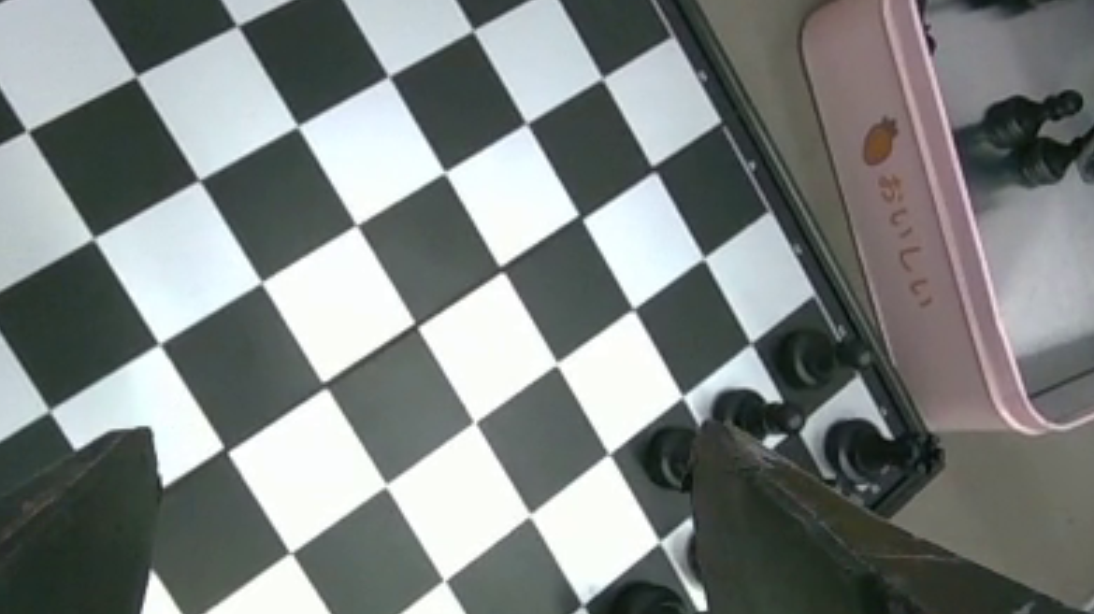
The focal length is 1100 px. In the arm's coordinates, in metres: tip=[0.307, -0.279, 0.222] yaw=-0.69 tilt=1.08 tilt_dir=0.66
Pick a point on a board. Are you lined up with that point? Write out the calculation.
Board: pixel (332, 161)
Going straight down, the gripper lands at: (195, 480)
Gap right in the picture ~ 0.038 m
Gap up in the picture ~ 0.098 m
Picture right, in the arm's axes = (cos(yaw), sin(yaw)) = (cos(-0.69), sin(-0.69)) = (0.771, -0.637)
Picture up, in the arm's axes = (-sin(yaw), cos(yaw)) = (0.637, 0.771)
Move = gap right * picture right + gap up * picture up = 0.038 * (0.771, -0.637) + 0.098 * (0.637, 0.771) = (0.092, 0.051) m
New position = tip + move = (0.307, -0.279) + (0.092, 0.051) = (0.399, -0.228) m
Distance to move = sqrt(0.092**2 + 0.051**2) = 0.105 m
Lined up (within 0.02 m)? 0.105 >= 0.02, so no
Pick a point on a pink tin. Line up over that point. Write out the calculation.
Pink tin: pixel (1036, 307)
Going straight down, the gripper lands at: (195, 480)
Gap right in the picture ~ 0.359 m
Gap up in the picture ~ 0.074 m
Picture right, in the arm's axes = (cos(yaw), sin(yaw)) = (cos(-0.69), sin(-0.69)) = (0.771, -0.637)
Picture up, in the arm's axes = (-sin(yaw), cos(yaw)) = (0.637, 0.771)
Move = gap right * picture right + gap up * picture up = 0.359 * (0.771, -0.637) + 0.074 * (0.637, 0.771) = (0.324, -0.172) m
New position = tip + move = (0.307, -0.279) + (0.324, -0.172) = (0.631, -0.451) m
Distance to move = sqrt(0.324**2 + (-0.172)**2) = 0.367 m
Lined up to begin with (within 0.02 m)? 0.367 >= 0.02, so no
